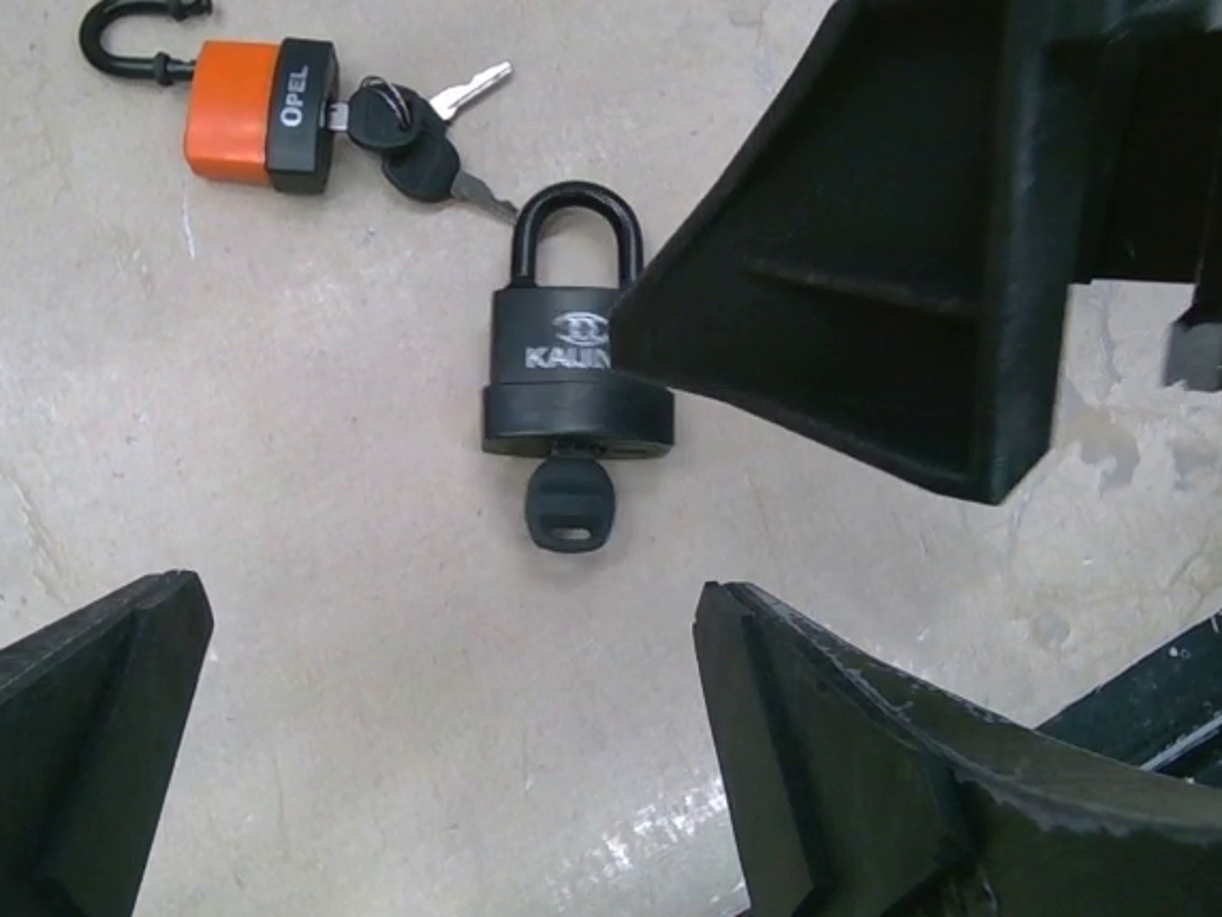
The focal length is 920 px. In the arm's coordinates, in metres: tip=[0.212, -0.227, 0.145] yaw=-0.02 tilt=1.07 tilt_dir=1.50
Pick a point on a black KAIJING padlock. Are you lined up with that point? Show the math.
Black KAIJING padlock: pixel (567, 411)
Where the gripper would land, going straight down: (428, 623)
Error right in the picture ≈ 0.038 m
Error up in the picture ≈ 0.059 m
Picture right, in the arm's axes = (cos(yaw), sin(yaw)) = (cos(-0.02), sin(-0.02)) = (1.000, -0.020)
Picture up, in the arm's axes = (-sin(yaw), cos(yaw)) = (0.020, 1.000)
Move = error right · picture right + error up · picture up = 0.038 · (1.000, -0.020) + 0.059 · (0.020, 1.000) = (0.039, 0.058) m
Goal = tip + move = (0.212, -0.227) + (0.039, 0.058) = (0.251, -0.169) m
Length of the move = √(0.039² + 0.058²) = 0.070 m
Lined up (within 0.02 m)? 0.070 ≥ 0.02, so no
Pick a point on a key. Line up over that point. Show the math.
Key: pixel (424, 172)
Where the gripper would land, going straight down: (428, 623)
Error right in the picture ≈ -0.005 m
Error up in the picture ≈ 0.140 m
Picture right, in the arm's axes = (cos(yaw), sin(yaw)) = (cos(-0.02), sin(-0.02)) = (1.000, -0.020)
Picture up, in the arm's axes = (-sin(yaw), cos(yaw)) = (0.020, 1.000)
Move = error right · picture right + error up · picture up = -0.005 · (1.000, -0.020) + 0.140 · (0.020, 1.000) = (-0.002, 0.140) m
Goal = tip + move = (0.212, -0.227) + (-0.002, 0.140) = (0.210, -0.087) m
Length of the move = √((-0.002)² + 0.140²) = 0.140 m
Lined up before moving (within 0.02 m)? 0.140 ≥ 0.02, so no
